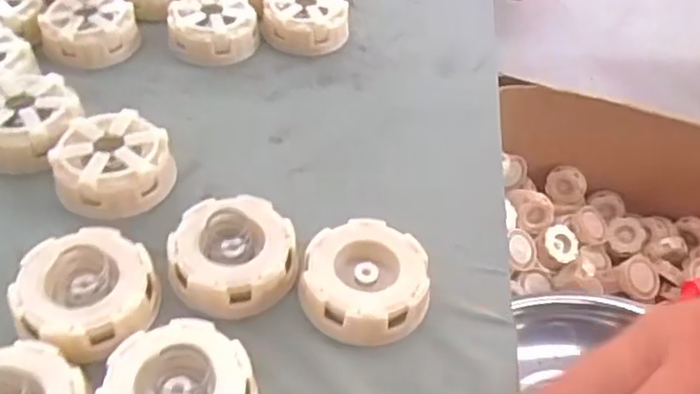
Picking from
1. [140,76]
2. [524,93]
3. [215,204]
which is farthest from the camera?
[524,93]

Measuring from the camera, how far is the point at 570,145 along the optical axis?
1019 mm

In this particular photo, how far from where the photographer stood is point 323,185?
1.258 feet

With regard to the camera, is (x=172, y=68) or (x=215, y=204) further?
(x=172, y=68)

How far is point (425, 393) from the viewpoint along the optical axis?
0.948 ft

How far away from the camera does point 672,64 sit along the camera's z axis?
1721 millimetres

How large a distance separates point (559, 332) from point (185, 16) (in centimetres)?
60.0

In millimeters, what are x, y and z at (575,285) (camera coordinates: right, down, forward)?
(328, 129, 949)

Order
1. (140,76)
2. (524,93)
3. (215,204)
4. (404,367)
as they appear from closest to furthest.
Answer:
(404,367) < (215,204) < (140,76) < (524,93)

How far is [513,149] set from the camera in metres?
1.041

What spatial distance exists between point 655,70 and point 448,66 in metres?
1.469

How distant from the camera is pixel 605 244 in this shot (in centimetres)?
102.3

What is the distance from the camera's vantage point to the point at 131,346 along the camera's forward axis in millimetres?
271

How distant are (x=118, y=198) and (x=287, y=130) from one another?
0.370 ft

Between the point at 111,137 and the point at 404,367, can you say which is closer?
the point at 404,367

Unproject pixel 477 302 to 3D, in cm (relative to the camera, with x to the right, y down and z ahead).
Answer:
(6.4, 5.3, 32.7)

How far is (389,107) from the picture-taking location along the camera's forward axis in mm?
430

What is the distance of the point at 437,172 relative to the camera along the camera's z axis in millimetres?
394

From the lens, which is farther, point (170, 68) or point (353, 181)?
point (170, 68)

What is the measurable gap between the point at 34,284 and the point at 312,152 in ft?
0.563

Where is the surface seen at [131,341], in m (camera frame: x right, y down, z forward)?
(-0.091, 0.061, 0.273)

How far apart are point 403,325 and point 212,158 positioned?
6.16 inches
